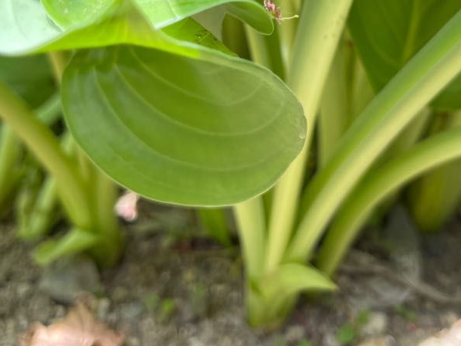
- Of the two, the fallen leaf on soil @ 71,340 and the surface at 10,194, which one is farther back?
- My answer is the surface at 10,194.
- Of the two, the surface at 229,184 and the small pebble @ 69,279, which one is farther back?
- My answer is the small pebble @ 69,279.
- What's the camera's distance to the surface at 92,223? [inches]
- 19.4 in or so.
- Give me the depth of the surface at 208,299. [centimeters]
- Approximately 49.6 cm.
